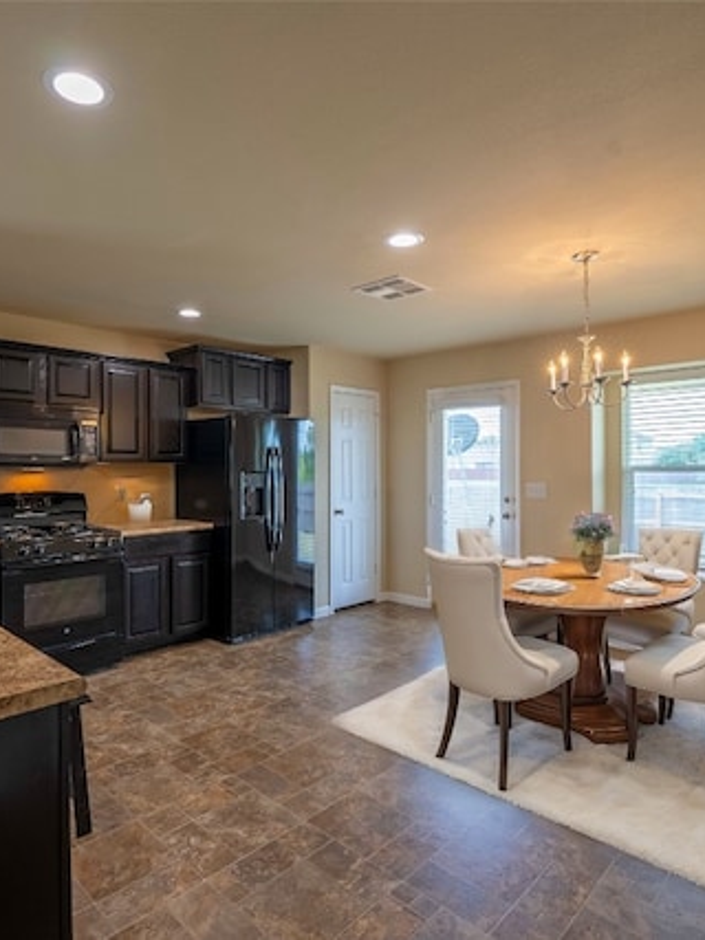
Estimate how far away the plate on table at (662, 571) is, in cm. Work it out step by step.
Endpoints: (632, 567), (691, 578)
Actual size ~ 33.1 cm
Apparent size = sqrt((691 - 632)**2 + (578 - 567)**2) = 60 px
Focal length ~ 610 px
Depth = focal length * actual size / apparent size = 610 * 33.1 / 60 = 336.5 cm
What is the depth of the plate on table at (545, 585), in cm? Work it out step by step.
Endpoints: (512, 585), (571, 588)
Actual size ~ 30.2 cm
Apparent size = sqrt((571 - 512)**2 + (588 - 585)**2) = 59 px
Depth = focal length * actual size / apparent size = 610 * 30.2 / 59 = 312.2 cm
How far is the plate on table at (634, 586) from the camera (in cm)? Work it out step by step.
Endpoints: (608, 584), (661, 590)
Actual size ~ 27.0 cm
Apparent size = sqrt((661 - 608)**2 + (590 - 584)**2) = 53 px
Depth = focal length * actual size / apparent size = 610 * 27.0 / 53 = 310.8 cm
